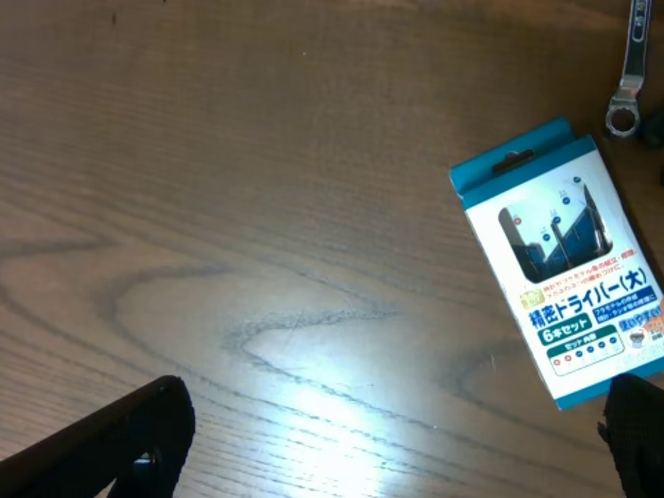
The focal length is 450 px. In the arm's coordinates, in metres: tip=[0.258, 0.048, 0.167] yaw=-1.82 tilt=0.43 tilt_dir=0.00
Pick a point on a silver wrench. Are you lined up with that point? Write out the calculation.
Silver wrench: at (623, 115)
Spot straight below the gripper: (424, 300)
Gap right in the image ≈ 0.111 m
Gap up in the image ≈ 0.108 m
Image right, in the arm's axes = (cos(yaw), sin(yaw)) = (cos(-1.82), sin(-1.82)) = (-0.247, -0.969)
Image up, in the arm's axes = (-sin(yaw), cos(yaw)) = (0.969, -0.247)
Move = gap right × image right + gap up × image up = 0.111 × (-0.247, -0.969) + 0.108 × (0.969, -0.247) = (0.077, -0.134) m
Goal = tip + move = (0.258, 0.048) + (0.077, -0.134) = (0.335, -0.086) m
Length of the move = √(0.077² + (-0.134)²) = 0.155 m
Lined up (within 0.02 m)? 0.155 ≥ 0.02, so no
